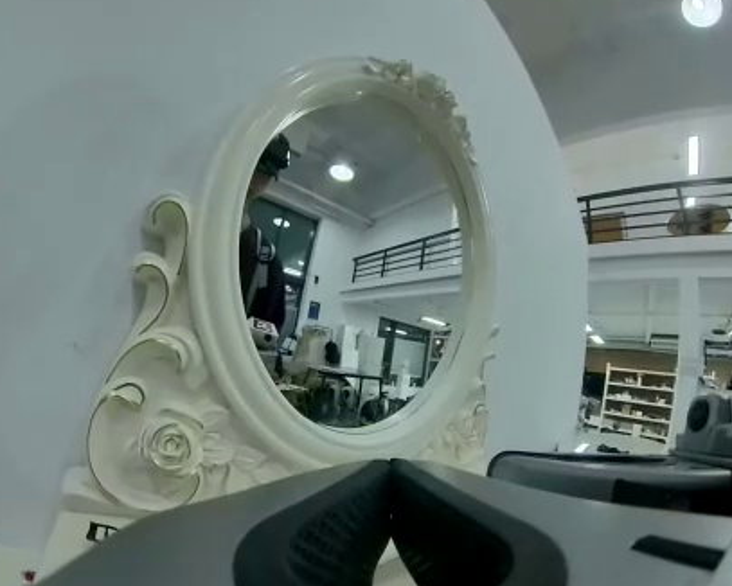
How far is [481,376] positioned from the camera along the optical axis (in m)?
0.524

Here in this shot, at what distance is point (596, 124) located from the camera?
313.6 cm

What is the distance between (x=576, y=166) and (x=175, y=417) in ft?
17.825

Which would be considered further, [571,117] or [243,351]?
[571,117]

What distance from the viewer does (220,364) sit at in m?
0.247

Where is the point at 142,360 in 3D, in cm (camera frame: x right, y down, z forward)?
(-21.0, 5.7, 21.4)

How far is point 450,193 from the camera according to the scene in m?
0.578

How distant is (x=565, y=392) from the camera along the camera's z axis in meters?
1.069

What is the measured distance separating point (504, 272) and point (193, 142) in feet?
2.091

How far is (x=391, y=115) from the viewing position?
46.8 cm

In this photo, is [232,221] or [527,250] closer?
[232,221]

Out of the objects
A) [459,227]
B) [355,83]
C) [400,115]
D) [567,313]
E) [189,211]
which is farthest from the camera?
[567,313]

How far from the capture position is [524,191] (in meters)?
0.758

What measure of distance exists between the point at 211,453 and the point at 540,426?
3.442 ft

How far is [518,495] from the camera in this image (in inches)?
2.27

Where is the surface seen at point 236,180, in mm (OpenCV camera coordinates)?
(-136, -120, 270)

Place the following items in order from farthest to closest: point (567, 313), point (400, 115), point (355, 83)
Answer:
point (567, 313), point (400, 115), point (355, 83)

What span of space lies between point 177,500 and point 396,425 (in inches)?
12.72

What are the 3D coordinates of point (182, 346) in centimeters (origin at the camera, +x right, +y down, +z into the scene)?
(-17.5, 4.6, 23.2)

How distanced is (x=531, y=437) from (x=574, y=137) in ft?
16.262

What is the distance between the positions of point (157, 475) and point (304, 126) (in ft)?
1.468

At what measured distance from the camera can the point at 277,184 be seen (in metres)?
0.331

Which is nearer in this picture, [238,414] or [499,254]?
[238,414]
